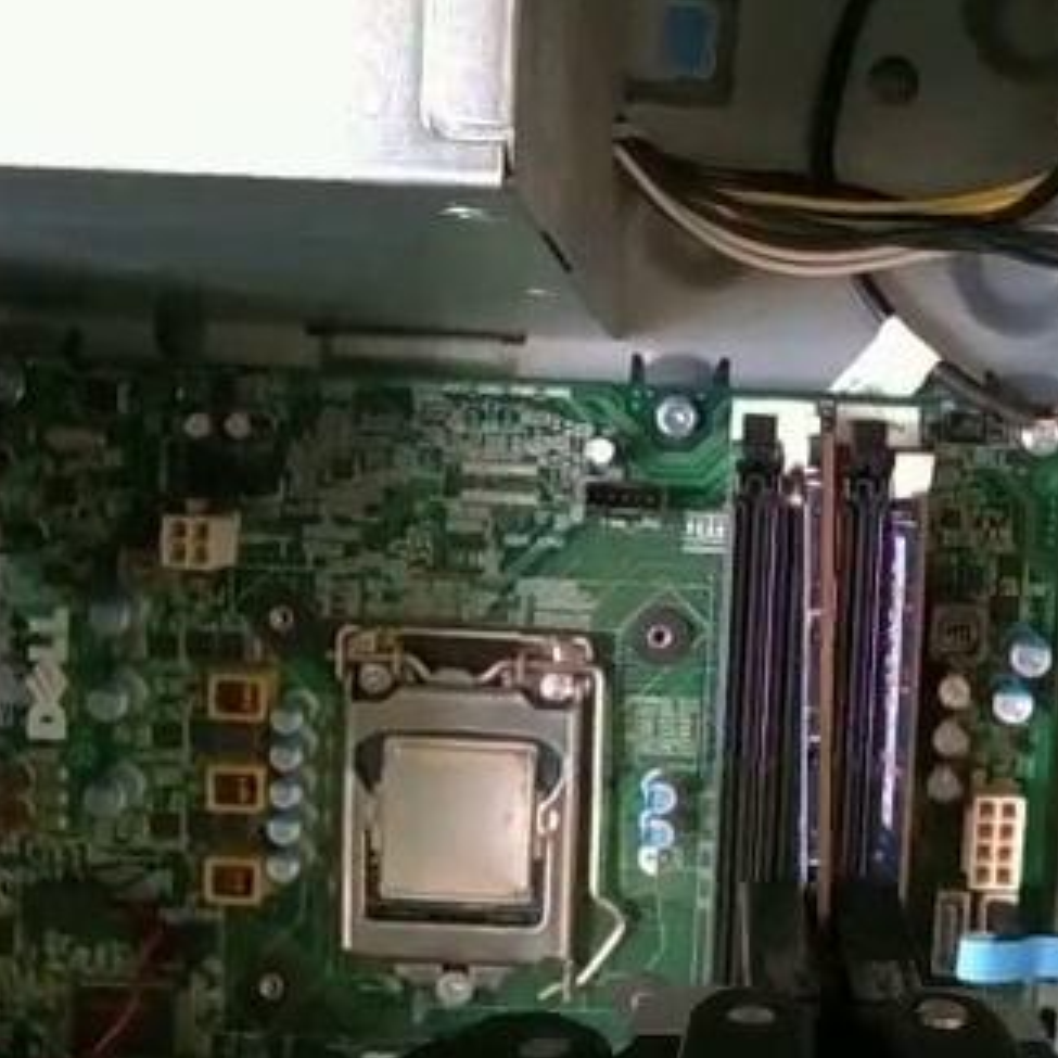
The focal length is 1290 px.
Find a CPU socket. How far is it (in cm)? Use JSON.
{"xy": [473, 727], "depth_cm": 25.2}
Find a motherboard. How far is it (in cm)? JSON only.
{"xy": [349, 714], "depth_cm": 25.2}
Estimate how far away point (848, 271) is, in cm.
25.5
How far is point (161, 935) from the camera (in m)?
0.258
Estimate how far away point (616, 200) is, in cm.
24.1
